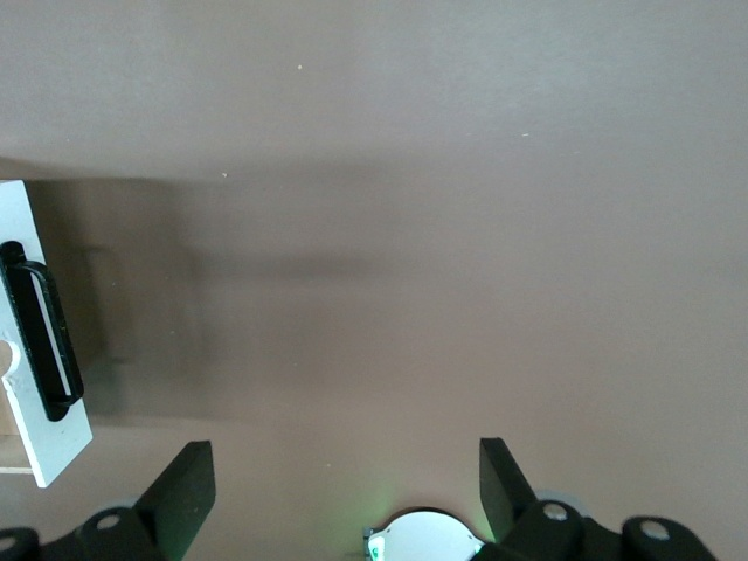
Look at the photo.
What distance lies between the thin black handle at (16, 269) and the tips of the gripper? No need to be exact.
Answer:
about 0.44 metres
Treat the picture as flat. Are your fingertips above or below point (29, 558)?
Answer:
above
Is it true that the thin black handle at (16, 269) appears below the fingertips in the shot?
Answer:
no
